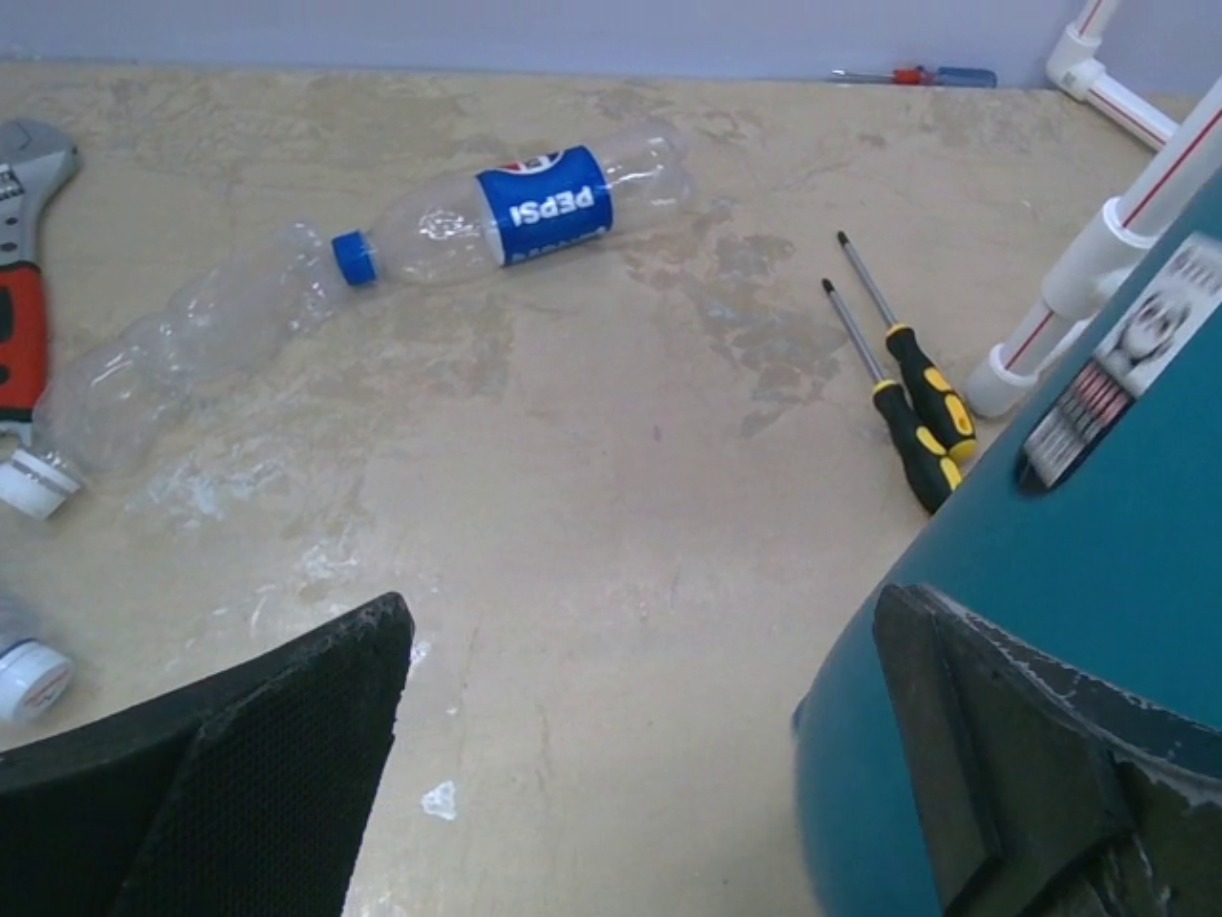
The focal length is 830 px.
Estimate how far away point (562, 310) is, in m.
0.537
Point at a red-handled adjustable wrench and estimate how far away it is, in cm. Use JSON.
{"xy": [8, 186], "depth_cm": 49.2}
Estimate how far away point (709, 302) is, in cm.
56.1
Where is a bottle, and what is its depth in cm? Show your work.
Pixel: (480, 220)
Endpoints: (338, 262), (681, 162)
Apparent size = √((681 − 338)² + (262 − 162)²) = 357 px
Real size ≈ 23.3 cm
Depth = focal length × real size / apparent size = 830 × 23.3 / 357 = 54.2 cm
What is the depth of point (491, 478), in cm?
47.1
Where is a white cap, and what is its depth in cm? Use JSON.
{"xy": [25, 482], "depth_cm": 39.6}
